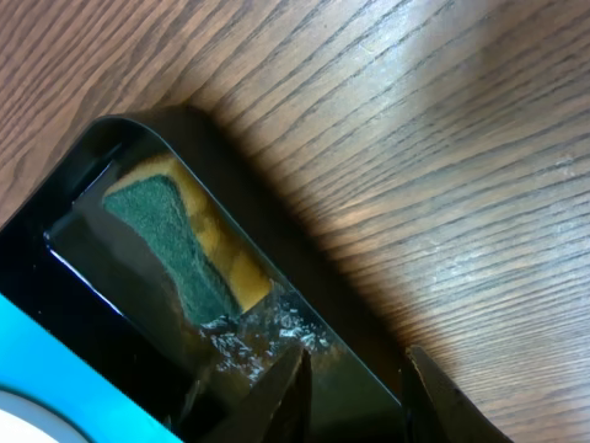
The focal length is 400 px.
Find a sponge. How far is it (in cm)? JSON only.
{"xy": [156, 198], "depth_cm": 19.6}
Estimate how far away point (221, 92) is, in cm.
18.9
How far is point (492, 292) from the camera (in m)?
0.212
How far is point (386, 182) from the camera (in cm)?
19.4
